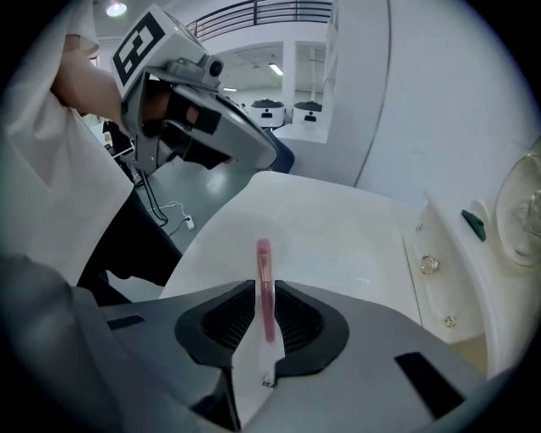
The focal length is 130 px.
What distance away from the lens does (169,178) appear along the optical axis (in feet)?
5.393

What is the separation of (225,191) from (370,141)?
4.397 feet

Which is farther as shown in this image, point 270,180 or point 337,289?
point 270,180

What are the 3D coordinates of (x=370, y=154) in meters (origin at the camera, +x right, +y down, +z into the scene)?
(0.529, -0.331, 0.527)

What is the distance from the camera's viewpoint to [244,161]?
0.107 meters

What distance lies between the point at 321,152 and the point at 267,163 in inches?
26.67

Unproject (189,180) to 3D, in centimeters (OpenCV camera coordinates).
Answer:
(-110.3, -51.3, 156.9)

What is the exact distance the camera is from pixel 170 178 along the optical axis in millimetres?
1644

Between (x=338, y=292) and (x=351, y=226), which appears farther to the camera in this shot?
(x=351, y=226)

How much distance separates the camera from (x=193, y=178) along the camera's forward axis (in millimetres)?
1594

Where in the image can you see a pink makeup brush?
(264,278)

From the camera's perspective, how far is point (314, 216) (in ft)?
0.642

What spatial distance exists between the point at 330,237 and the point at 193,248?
0.616ft

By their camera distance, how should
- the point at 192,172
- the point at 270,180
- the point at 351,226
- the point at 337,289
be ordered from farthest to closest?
the point at 192,172
the point at 270,180
the point at 351,226
the point at 337,289

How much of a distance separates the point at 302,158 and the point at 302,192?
562mm

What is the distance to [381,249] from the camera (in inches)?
5.75

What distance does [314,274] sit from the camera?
129mm

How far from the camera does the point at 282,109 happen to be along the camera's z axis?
1.429 meters
